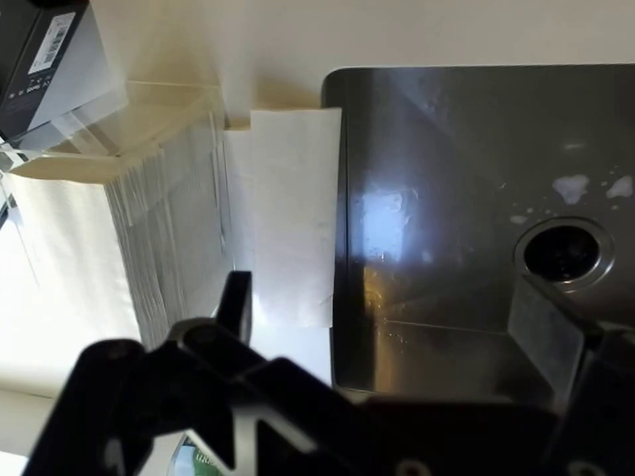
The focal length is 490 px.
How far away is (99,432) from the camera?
0.268ft

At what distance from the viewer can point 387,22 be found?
1.260ft

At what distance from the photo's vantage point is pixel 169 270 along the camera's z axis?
16.02 inches

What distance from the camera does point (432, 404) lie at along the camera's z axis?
9.5cm

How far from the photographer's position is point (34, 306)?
0.67m

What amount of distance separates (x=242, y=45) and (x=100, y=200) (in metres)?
0.19

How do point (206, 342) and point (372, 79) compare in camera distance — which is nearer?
point (206, 342)

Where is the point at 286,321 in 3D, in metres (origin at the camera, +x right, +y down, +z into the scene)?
(-0.035, 0.093, 0.538)

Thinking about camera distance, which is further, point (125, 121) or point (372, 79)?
point (372, 79)

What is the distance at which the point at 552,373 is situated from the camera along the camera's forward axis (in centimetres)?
14.1

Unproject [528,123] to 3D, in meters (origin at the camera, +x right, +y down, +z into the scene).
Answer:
(0.240, -0.131, 0.571)

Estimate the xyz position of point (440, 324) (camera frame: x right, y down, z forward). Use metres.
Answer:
(0.185, 0.132, 0.744)

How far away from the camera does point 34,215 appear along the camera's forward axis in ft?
1.12

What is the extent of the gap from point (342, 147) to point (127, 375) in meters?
0.39

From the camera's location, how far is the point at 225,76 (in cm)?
43.3

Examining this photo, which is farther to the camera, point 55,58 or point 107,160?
point 55,58

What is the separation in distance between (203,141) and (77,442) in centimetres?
38.1

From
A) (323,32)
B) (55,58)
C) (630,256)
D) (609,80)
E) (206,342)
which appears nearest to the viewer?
(206,342)

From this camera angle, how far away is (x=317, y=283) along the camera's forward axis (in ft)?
1.67

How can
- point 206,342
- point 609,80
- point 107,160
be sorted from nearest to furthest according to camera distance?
1. point 206,342
2. point 107,160
3. point 609,80

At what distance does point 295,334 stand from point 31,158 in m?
0.34

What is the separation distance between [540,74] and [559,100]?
0.04 meters

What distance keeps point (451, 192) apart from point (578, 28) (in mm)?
287
